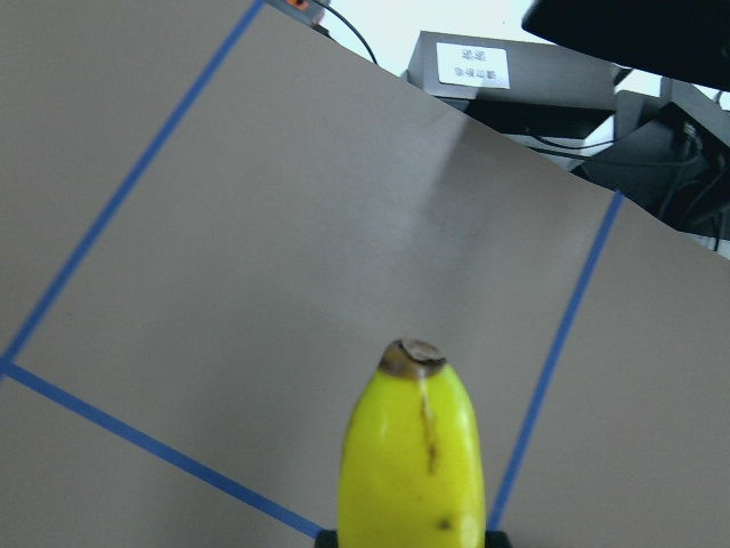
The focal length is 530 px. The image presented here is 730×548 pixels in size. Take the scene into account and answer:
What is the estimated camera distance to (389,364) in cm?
15.0

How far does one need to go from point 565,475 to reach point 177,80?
0.491m

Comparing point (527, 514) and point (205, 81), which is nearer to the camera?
point (527, 514)

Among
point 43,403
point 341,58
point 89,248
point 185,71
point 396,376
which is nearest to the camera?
point 396,376

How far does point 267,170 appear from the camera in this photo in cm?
47.1

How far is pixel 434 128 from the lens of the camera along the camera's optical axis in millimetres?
511

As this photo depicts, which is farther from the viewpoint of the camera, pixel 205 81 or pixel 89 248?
pixel 205 81

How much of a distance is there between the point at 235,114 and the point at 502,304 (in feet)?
0.978

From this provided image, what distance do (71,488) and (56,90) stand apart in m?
0.326

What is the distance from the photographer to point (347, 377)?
444mm

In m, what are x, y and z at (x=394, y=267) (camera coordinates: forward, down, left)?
(0.473, -0.004, -0.026)

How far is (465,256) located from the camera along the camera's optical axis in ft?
1.599

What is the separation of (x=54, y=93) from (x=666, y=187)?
0.599 m

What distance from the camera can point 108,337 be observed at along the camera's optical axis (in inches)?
16.40

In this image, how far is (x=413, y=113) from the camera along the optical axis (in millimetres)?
510

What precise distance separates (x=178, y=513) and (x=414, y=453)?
1.098 feet

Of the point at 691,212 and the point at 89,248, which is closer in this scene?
the point at 89,248

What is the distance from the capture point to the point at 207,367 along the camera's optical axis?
425 mm

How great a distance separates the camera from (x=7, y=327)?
1.328ft

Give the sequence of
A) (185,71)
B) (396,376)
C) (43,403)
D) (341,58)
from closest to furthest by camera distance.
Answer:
1. (396,376)
2. (43,403)
3. (185,71)
4. (341,58)

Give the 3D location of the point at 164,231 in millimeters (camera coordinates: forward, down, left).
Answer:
(443, -34, 169)

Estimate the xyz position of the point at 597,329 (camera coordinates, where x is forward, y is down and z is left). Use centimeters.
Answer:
(49.5, 5.4, -21.8)

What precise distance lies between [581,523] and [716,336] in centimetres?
23.1
